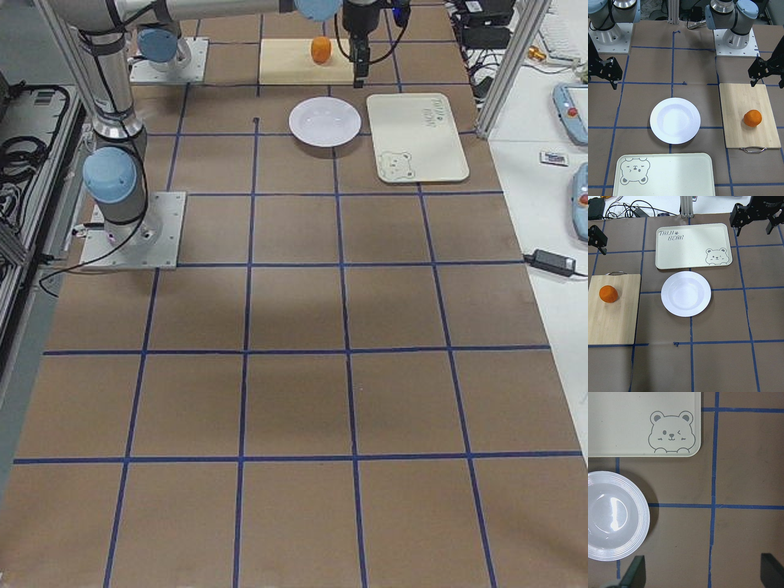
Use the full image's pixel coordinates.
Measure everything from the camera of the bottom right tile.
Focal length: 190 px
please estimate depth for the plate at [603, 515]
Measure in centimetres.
49.1
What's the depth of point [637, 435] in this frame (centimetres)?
46.9
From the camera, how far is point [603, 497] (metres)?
0.483
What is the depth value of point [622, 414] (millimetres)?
464
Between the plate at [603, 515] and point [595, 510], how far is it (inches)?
0.9
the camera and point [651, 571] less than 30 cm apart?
No.
